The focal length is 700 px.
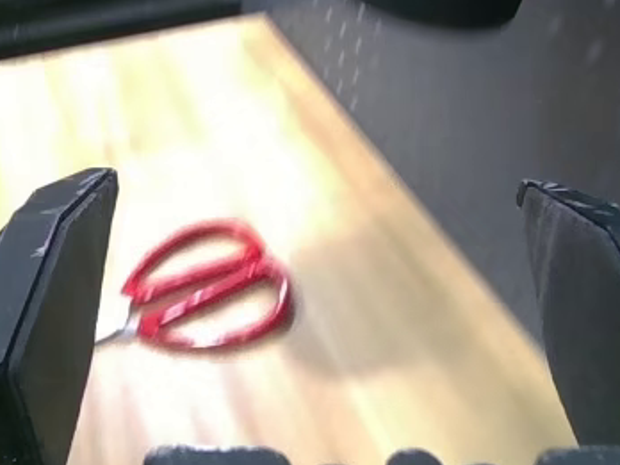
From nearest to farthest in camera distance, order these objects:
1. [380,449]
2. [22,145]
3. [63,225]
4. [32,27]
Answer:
[63,225] < [380,449] < [22,145] < [32,27]

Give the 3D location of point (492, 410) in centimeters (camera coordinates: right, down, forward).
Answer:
(8.5, 8.3, 35.0)

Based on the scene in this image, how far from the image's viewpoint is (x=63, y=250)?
97 mm

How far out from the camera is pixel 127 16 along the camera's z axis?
855mm

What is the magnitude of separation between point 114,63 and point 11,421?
0.53 m

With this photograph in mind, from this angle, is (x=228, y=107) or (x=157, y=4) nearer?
(x=228, y=107)

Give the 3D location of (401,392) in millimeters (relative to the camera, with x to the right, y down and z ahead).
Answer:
(44, 76, 356)

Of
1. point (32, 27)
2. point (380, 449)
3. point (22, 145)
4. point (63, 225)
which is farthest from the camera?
point (32, 27)

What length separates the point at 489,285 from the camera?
0.40 metres

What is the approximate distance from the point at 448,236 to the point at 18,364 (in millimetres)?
368

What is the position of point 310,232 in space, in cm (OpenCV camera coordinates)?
(0.0, -0.1, 43.5)

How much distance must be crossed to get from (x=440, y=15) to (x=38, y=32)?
0.73 m

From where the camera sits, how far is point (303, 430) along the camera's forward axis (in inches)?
13.34

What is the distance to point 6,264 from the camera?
9.0 cm

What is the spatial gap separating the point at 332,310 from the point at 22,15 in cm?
65.1

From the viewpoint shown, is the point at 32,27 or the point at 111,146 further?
the point at 32,27

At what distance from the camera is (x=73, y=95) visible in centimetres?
53.5

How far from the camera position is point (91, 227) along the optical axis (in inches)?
4.35

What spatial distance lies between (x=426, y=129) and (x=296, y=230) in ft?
0.32

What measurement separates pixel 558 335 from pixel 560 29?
0.718ft

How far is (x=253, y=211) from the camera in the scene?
1.465 ft

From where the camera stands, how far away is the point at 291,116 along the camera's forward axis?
0.52m

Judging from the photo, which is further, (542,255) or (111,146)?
(111,146)
